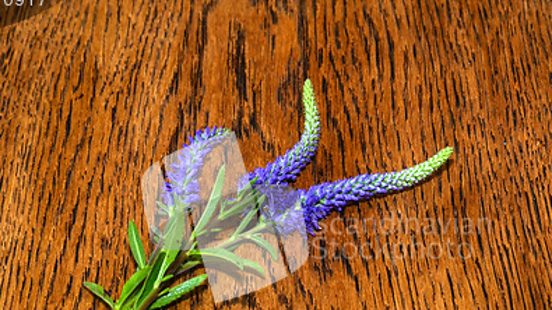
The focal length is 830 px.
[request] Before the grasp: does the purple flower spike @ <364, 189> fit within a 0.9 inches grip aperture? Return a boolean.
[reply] True
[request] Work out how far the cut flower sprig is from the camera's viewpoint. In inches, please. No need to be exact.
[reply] ~15 inches.
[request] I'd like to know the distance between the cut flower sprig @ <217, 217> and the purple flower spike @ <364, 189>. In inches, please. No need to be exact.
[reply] ~3 inches.
